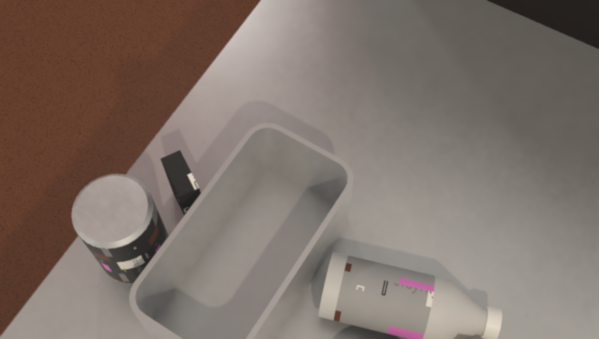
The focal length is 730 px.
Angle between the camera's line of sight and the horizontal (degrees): 63
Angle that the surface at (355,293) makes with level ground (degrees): 21
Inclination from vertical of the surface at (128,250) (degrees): 0
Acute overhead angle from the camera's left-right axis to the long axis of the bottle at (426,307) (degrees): 14
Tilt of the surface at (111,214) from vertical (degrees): 90
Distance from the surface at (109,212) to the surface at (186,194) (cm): 7.7
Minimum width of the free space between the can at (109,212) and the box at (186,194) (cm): 2.3
